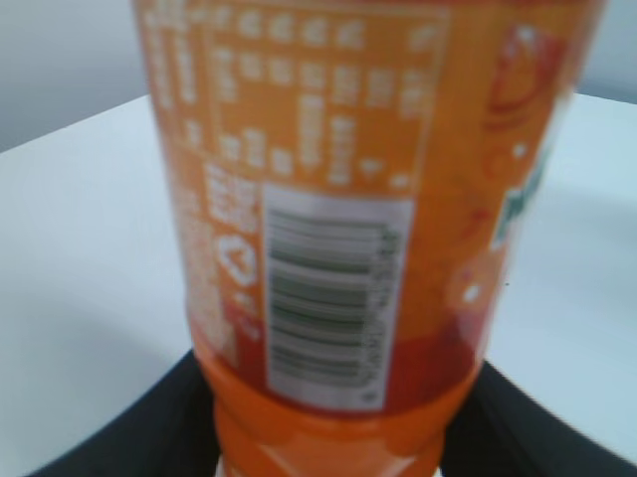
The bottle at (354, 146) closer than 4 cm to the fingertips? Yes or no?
no

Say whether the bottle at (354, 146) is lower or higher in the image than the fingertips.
higher

